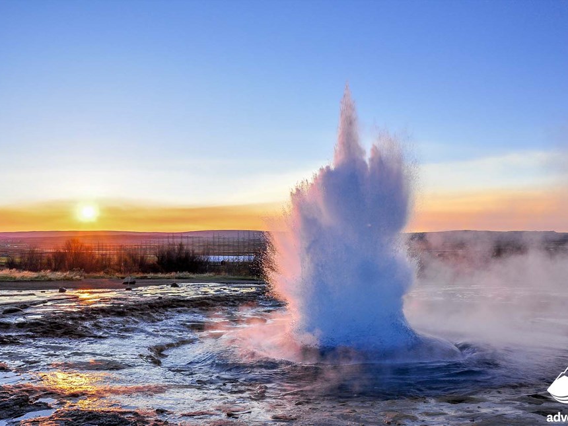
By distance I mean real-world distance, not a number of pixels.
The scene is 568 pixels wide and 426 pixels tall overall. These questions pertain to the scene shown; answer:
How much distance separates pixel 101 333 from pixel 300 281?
515 centimetres

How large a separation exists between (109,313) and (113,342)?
4.02 m

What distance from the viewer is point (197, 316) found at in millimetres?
15774

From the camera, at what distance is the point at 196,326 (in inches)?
541

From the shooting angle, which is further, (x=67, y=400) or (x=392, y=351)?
(x=392, y=351)

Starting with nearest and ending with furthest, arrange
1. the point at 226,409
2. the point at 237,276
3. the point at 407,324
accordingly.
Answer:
1. the point at 226,409
2. the point at 407,324
3. the point at 237,276

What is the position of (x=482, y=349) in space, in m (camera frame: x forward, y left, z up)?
(9.72, -3.81, -2.61)

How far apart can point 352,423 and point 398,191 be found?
218 inches

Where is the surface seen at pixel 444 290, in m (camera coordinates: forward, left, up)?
(23.53, -7.44, -3.59)

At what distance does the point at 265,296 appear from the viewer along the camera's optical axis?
2183cm

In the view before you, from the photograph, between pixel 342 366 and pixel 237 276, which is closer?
pixel 342 366

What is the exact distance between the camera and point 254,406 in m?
6.38

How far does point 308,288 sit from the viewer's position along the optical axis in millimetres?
10000

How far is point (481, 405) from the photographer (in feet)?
20.6

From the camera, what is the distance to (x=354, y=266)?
31.8ft

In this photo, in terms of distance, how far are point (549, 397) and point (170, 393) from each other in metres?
5.03

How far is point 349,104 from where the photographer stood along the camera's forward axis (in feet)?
35.5

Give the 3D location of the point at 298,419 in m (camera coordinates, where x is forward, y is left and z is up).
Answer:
(5.83, -0.16, -2.36)

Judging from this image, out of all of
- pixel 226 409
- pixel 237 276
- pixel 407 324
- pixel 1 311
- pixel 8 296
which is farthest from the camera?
pixel 237 276

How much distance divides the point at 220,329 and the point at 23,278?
2012cm

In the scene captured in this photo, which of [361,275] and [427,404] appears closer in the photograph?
[427,404]

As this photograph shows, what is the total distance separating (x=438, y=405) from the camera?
6334 millimetres

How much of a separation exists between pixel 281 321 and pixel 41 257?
31.8 meters
